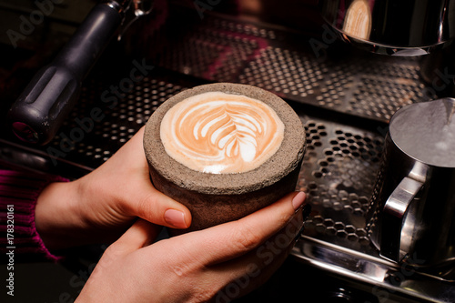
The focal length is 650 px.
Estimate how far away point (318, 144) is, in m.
0.502
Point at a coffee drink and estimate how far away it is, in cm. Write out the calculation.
Pixel: (224, 150)
Endpoints: (147, 159), (304, 141)
Size in pixels = √((304 − 147)² + (159 − 141)²) = 158 px
Physical size ≈ 9.4 cm
Depth = focal length × physical size / size in pixels = 650 × 9.4 / 158 = 38.7 cm
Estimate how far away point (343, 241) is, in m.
0.434
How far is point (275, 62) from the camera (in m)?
0.566
